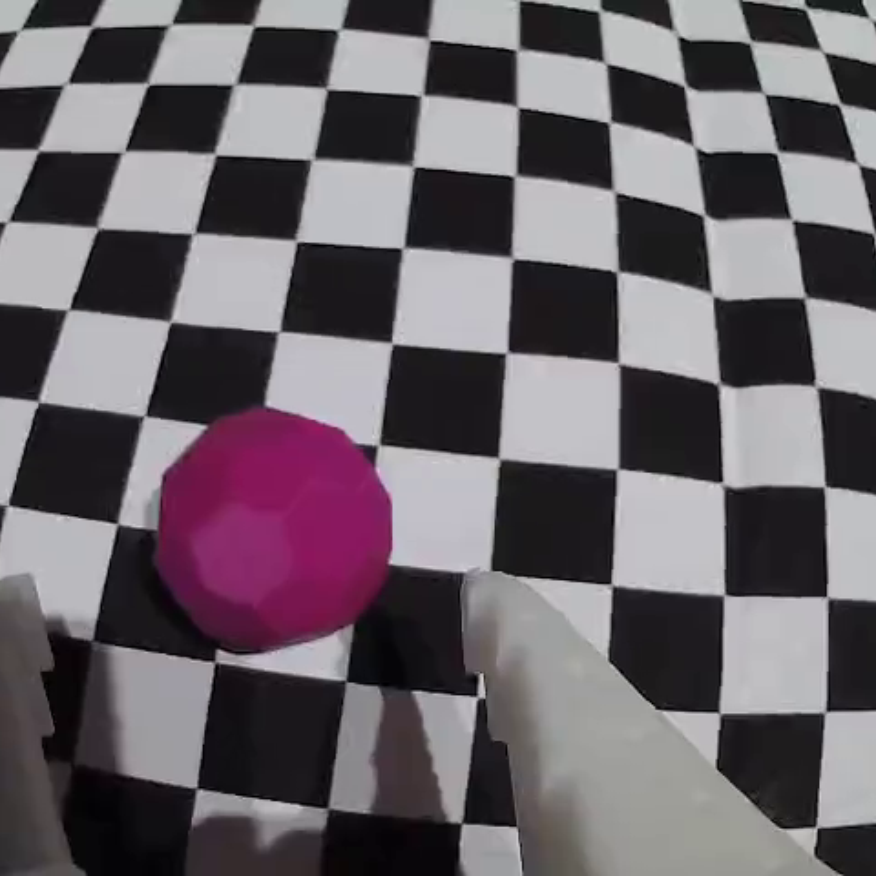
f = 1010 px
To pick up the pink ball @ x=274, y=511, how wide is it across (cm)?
Approx. 3.1 cm.

